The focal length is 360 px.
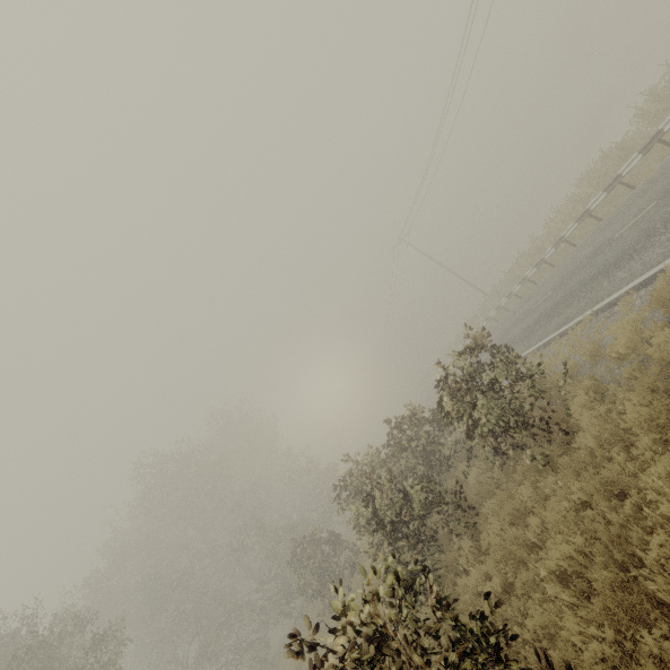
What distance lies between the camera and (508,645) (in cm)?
389

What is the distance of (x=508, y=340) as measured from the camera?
18.4 metres

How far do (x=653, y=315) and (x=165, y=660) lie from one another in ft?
112

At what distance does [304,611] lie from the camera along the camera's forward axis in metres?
25.9

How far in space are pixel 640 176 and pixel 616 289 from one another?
8.71 m

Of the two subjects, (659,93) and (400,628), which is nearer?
(400,628)

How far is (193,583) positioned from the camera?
78.4 ft

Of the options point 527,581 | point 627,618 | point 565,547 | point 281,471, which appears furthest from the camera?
point 281,471

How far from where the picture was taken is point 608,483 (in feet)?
18.3

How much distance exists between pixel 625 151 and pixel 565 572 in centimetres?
1886

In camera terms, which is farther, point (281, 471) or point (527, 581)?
point (281, 471)

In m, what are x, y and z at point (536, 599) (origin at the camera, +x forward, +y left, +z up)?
(5.61, -3.05, -4.01)

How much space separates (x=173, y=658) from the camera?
23857mm

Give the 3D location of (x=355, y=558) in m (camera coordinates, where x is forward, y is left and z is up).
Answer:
(19.06, -1.05, -11.62)

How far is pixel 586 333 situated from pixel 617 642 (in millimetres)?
7707

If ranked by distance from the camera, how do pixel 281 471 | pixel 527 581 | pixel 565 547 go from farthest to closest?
pixel 281 471, pixel 527 581, pixel 565 547

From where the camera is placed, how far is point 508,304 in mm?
28675

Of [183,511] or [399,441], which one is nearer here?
[399,441]

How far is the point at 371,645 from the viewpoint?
3.38 meters

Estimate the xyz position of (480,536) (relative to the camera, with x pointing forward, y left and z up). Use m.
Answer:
(8.06, -3.19, -4.40)

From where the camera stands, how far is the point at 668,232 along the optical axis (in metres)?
8.63
